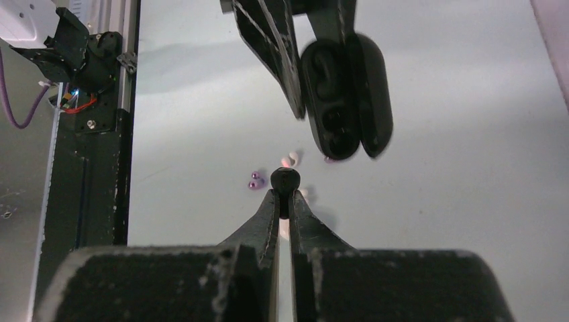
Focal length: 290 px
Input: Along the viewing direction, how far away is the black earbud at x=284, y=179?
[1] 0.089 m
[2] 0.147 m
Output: 2
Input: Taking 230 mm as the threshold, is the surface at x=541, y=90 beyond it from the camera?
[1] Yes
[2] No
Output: 1
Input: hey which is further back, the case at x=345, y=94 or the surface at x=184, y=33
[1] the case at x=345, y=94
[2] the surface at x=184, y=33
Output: 2
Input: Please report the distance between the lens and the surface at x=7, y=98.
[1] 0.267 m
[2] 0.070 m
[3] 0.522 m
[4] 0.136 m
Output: 3
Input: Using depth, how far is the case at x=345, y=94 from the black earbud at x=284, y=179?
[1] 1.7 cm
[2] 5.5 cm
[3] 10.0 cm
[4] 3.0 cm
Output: 2
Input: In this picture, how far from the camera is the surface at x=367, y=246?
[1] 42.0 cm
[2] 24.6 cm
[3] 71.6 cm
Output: 1
